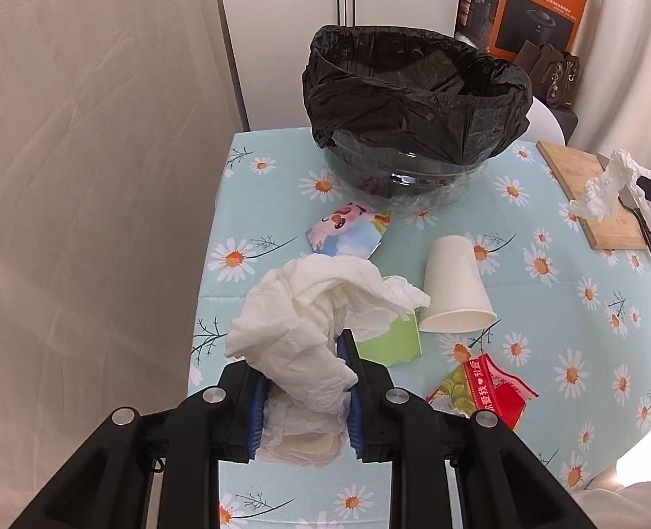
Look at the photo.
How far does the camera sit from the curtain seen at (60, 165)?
276 mm
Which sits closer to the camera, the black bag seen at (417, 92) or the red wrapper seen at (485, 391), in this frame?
the black bag
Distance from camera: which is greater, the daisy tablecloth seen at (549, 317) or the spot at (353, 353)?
the daisy tablecloth seen at (549, 317)
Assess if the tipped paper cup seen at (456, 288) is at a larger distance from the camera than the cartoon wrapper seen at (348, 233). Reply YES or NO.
NO
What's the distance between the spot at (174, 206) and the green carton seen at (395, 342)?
614 mm
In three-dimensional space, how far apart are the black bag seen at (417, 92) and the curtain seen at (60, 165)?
442 mm
